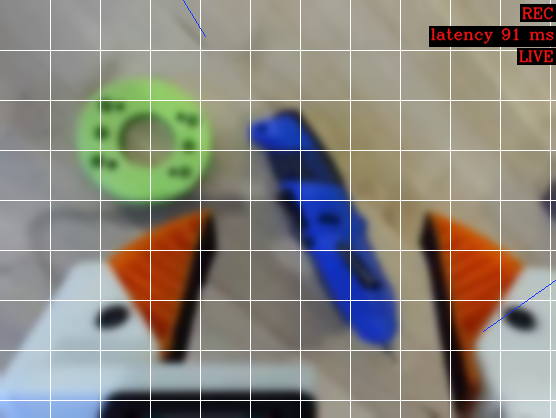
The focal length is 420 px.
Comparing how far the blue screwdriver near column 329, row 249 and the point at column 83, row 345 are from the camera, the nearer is the point at column 83, row 345.
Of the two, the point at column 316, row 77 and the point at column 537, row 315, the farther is the point at column 316, row 77.
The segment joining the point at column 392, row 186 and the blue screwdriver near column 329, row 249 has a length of 0.105 m.
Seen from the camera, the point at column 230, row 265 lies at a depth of 0.339 m.
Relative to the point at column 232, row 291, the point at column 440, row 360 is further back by 0.051 m.
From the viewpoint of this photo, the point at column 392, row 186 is 0.376 m away.
